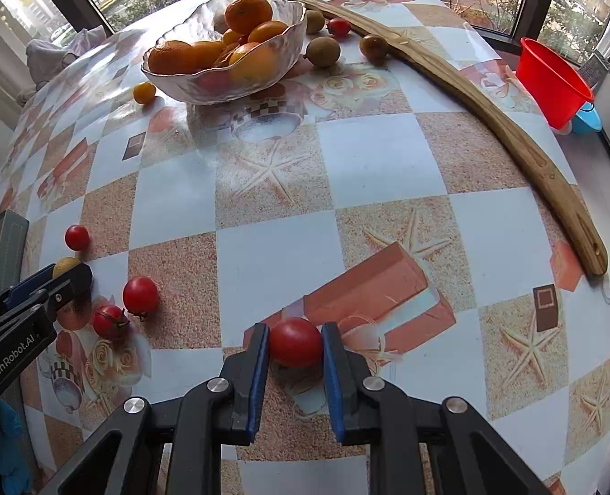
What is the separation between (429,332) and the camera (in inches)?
4.73

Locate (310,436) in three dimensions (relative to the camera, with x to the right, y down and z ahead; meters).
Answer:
(0.003, 0.091, 0.112)

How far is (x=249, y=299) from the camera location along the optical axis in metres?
0.137

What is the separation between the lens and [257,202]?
0.153 metres

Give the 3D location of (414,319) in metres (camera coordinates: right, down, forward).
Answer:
(0.053, 0.034, 0.123)

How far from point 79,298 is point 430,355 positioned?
0.229 metres

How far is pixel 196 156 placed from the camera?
0.171 meters

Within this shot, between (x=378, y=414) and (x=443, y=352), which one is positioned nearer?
(x=378, y=414)

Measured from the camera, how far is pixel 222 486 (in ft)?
0.346

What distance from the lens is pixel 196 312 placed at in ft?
0.453

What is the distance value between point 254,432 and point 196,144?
6.98 inches

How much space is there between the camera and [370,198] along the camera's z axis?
14.5 cm

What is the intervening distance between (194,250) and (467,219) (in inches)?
6.06

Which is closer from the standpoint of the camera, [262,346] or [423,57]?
[262,346]

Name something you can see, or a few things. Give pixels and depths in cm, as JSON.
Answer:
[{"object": "red tomato", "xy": [296, 342], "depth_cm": 10.4}]

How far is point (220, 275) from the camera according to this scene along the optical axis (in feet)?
0.468

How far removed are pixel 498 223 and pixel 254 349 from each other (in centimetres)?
14.4

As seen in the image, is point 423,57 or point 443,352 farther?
point 423,57
